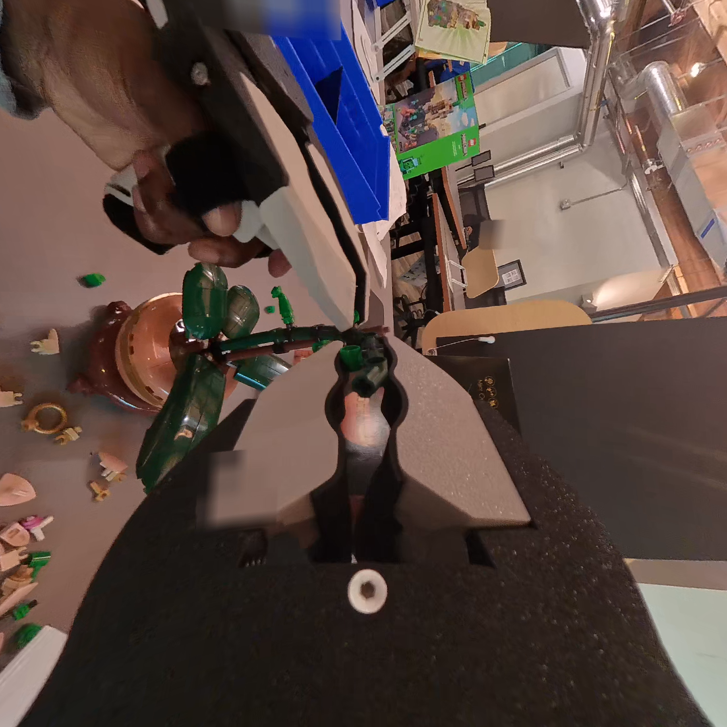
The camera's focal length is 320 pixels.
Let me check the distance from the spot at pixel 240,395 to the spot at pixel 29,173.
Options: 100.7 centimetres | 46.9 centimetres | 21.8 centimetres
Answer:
21.8 centimetres
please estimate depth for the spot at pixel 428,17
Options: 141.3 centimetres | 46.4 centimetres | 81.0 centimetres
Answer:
81.0 centimetres
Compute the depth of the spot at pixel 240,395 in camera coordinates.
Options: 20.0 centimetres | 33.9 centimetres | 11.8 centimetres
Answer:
33.9 centimetres
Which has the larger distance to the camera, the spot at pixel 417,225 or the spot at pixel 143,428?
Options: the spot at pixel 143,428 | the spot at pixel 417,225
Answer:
the spot at pixel 417,225
